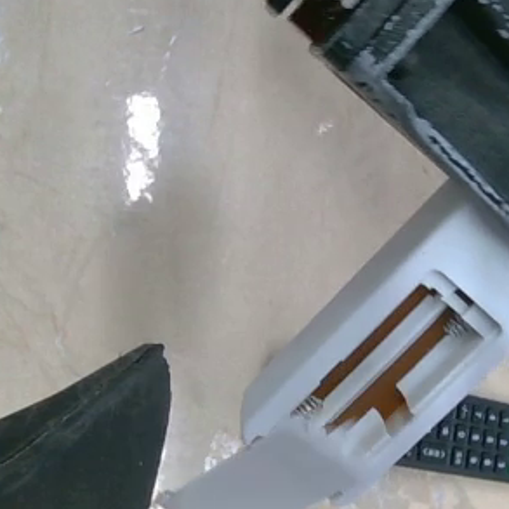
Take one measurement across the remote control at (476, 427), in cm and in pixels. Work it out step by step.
True span: about 4.5 cm
Opposite edges: (468, 475), (481, 398)
Span in pixels = sqrt((481 - 468)^2 + (475 - 398)^2) = 78 px
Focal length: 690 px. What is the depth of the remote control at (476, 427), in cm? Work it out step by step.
Depth = focal length * true span / span in pixels = 690 * 4.5 / 78 = 39.8 cm
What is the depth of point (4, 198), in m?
0.324
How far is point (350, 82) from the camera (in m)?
0.111
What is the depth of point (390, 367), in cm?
16.1
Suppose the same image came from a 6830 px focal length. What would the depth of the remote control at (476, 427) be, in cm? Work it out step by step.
Depth = focal length * true span / span in pixels = 6830 * 4.5 / 78 = 394.0 cm
